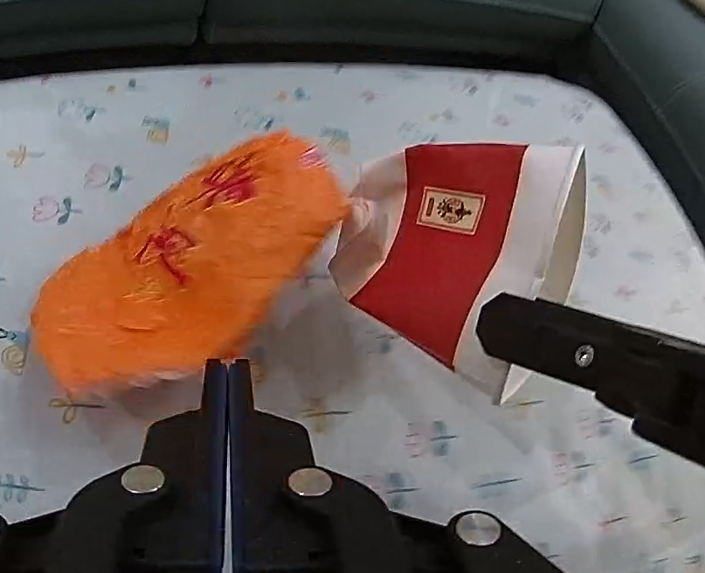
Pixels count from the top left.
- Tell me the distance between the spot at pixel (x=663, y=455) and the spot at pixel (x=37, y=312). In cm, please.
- Somewhere around 31.6 centimeters.
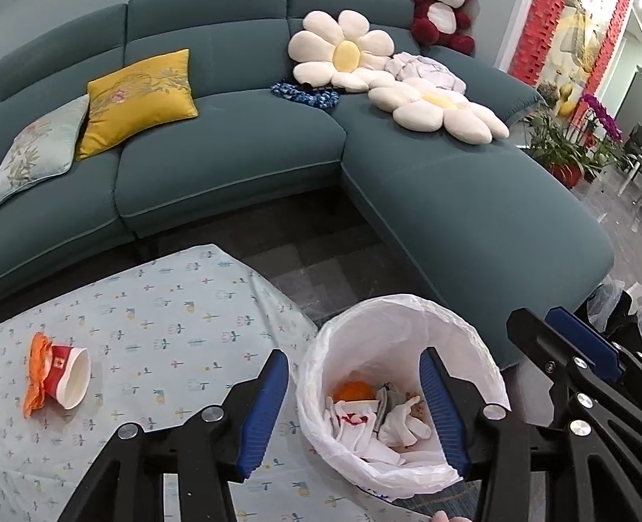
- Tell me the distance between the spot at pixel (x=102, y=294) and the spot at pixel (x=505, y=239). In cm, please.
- Somewhere around 79.2 centimeters.
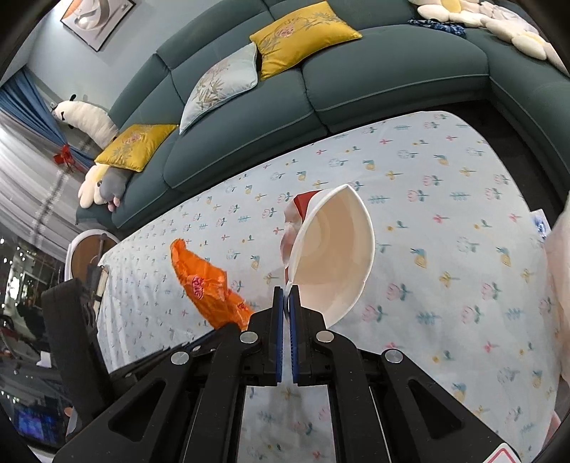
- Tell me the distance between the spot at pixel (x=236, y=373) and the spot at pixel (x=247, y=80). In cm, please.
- Somewhere around 89.9 centimeters.
